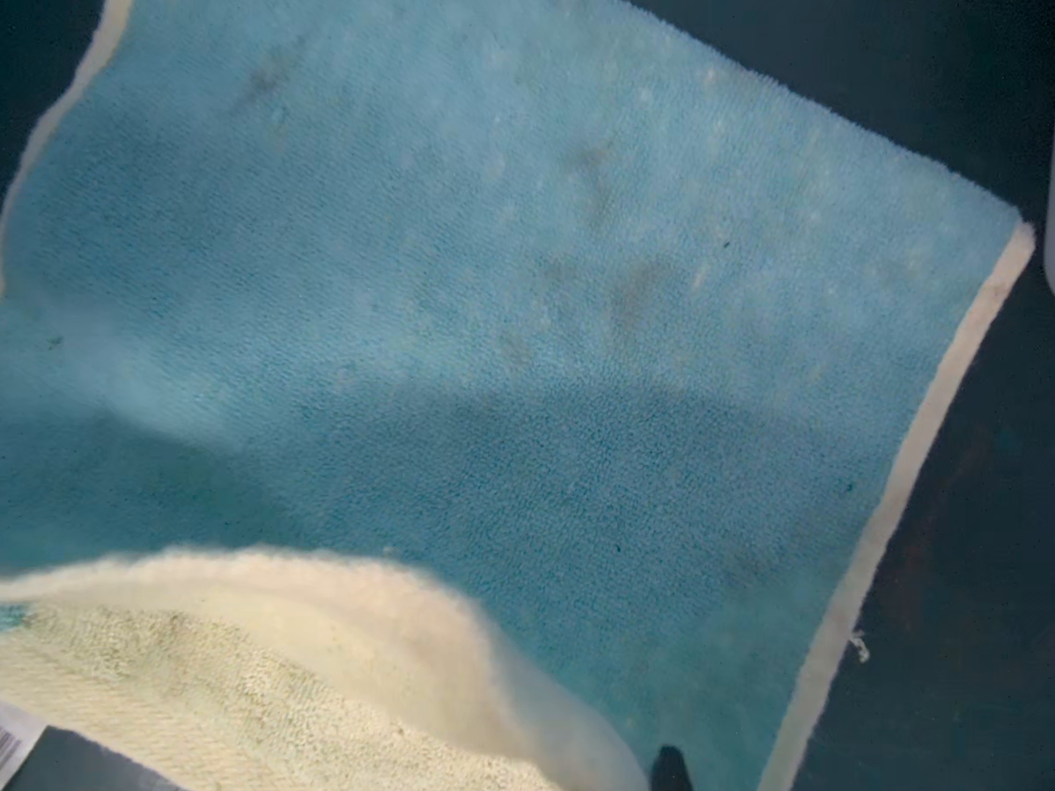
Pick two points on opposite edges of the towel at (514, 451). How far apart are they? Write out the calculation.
Physical size ≈ 25.6 cm
Edge pixels: (8, 195), (853, 623)
Size in the image = sqrt((853 - 8)^2 + (623 - 195)^2) = 947 px
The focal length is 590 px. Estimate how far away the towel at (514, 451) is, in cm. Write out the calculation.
Distance = focal length * physical size / size in the image = 590 * 25.6 / 947 = 15.9 cm
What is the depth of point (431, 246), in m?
0.161
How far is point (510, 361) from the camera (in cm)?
16.0
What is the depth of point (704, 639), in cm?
16.0
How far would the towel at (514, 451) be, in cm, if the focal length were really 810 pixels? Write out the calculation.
Distance = focal length * physical size / size in the image = 810 * 25.6 / 947 = 21.9 cm
